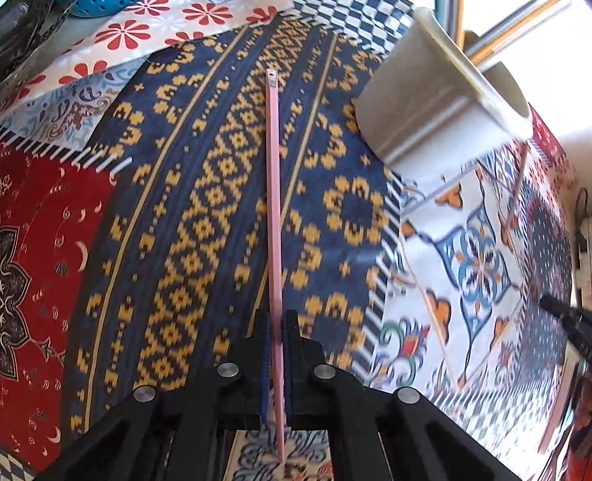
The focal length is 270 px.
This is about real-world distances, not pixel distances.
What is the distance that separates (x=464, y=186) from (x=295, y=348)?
0.650 ft

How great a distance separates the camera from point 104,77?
12.4 centimetres

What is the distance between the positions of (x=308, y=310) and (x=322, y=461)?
0.094 meters

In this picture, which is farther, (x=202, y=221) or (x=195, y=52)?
(x=195, y=52)

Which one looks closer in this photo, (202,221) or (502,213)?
(202,221)

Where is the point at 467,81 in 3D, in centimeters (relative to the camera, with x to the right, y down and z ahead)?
(7.4, -6.8, 8.2)

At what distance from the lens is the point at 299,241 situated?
0.139 m

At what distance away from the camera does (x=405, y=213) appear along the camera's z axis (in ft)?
0.543

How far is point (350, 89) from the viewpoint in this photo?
17.7 centimetres

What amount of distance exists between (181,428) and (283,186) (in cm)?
12.2

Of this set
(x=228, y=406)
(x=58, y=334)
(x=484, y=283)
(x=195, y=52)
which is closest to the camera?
(x=228, y=406)

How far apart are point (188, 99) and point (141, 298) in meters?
0.117

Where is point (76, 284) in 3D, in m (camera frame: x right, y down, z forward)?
(-0.109, 0.021, 0.100)

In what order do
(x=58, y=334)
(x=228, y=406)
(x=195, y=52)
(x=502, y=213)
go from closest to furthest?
1. (x=228, y=406)
2. (x=58, y=334)
3. (x=195, y=52)
4. (x=502, y=213)

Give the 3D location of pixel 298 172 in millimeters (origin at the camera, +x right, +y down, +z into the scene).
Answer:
(1, -38, 148)

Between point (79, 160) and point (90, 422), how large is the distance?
146 mm

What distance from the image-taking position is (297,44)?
175mm

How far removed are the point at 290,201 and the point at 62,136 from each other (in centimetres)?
15.0

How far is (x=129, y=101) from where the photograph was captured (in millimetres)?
126

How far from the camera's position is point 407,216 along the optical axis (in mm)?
166

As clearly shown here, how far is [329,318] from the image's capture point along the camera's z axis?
0.447ft

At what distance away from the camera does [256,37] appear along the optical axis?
16.5cm

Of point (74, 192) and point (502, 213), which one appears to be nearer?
point (74, 192)
